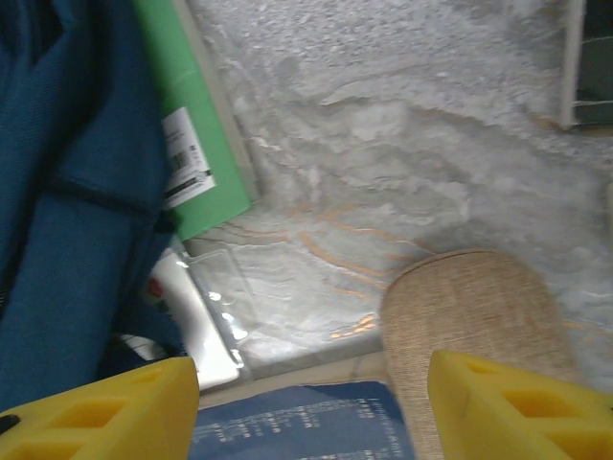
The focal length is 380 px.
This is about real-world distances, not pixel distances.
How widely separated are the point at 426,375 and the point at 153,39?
0.19 metres

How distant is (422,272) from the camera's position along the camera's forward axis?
0.445 ft

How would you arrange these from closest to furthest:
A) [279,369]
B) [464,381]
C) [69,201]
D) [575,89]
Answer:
[464,381] < [575,89] < [69,201] < [279,369]

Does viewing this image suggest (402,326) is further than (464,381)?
Yes

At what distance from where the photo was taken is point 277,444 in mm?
176

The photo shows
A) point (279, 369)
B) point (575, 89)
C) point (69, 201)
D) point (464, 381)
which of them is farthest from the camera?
point (279, 369)

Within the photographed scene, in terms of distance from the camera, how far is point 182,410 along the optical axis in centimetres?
8.5

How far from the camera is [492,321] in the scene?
12.1 centimetres

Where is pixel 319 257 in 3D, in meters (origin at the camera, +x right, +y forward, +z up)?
(0.005, 0.175, -0.013)

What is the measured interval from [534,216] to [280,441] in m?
0.15

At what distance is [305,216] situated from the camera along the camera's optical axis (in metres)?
0.18

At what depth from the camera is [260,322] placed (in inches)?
7.41

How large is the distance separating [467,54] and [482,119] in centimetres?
2.6

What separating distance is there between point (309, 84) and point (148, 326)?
0.14m

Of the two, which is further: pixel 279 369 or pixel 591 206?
pixel 279 369

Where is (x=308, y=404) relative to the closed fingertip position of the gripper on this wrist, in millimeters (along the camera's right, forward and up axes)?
(-1, 73, -43)

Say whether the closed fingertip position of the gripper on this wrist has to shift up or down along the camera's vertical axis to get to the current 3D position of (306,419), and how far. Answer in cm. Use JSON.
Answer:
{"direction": "down", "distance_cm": 5.0}

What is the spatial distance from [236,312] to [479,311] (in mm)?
118

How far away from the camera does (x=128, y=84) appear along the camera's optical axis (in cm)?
16.8

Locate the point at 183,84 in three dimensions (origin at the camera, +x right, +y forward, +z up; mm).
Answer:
(-60, 180, 70)

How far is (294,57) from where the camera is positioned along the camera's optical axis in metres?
0.17

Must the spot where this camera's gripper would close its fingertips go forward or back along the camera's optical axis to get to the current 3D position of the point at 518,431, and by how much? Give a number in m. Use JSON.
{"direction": "back", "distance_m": 0.036}

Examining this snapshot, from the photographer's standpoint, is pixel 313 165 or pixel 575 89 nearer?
pixel 575 89

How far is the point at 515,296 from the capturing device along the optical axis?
0.12 meters

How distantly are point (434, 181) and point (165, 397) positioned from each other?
0.12 meters

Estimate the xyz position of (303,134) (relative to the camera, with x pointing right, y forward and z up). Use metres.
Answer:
(-0.002, 0.173, 0.044)

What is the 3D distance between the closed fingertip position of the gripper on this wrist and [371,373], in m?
0.07
